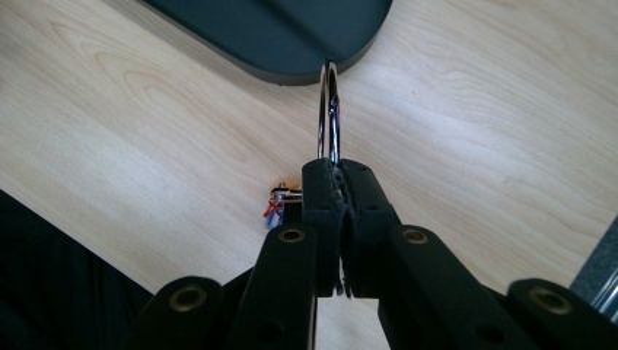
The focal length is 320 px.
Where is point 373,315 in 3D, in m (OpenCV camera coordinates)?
(0.054, 0.116, 0.260)

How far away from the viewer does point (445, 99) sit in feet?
0.85

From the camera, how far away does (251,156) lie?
26.1cm

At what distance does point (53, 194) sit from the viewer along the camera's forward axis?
0.26 meters

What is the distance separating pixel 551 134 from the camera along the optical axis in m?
0.26

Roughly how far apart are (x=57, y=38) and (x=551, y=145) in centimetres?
42.1

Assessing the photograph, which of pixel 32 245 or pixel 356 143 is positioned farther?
pixel 32 245

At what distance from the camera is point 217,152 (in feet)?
0.86

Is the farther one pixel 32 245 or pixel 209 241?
pixel 32 245

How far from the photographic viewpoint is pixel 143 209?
0.860 feet

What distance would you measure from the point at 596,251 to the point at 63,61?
0.47 m

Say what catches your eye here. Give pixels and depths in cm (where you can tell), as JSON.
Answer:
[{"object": "large metal key ring", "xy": [328, 110]}, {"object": "black oval tray", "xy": [292, 29], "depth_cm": 25.9}]

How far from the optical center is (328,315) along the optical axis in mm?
262

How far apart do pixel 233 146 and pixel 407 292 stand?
0.22 metres

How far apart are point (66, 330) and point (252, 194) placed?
9.66 inches

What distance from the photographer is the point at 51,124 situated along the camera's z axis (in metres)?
0.26

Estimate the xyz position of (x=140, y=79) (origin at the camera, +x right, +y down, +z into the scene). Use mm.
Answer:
(-140, -79, 263)

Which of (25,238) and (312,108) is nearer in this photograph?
(312,108)
